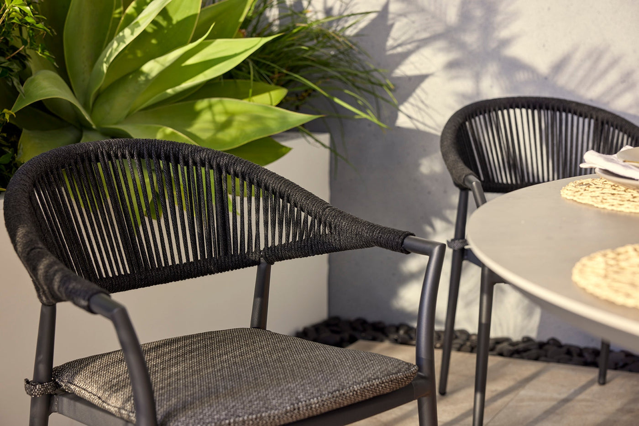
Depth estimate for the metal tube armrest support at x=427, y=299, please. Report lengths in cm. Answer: Maybe 134.9 centimeters.
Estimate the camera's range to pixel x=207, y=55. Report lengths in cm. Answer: About 193.0 centimeters.
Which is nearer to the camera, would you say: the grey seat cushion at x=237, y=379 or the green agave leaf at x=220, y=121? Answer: The grey seat cushion is closest.
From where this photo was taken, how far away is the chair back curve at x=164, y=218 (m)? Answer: The camera is 1.538 meters from the chair back curve at x=164, y=218.
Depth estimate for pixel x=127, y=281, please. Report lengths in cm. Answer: Roughly 149.7 centimeters.
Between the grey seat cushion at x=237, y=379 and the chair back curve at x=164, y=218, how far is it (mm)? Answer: 351 millimeters or so.
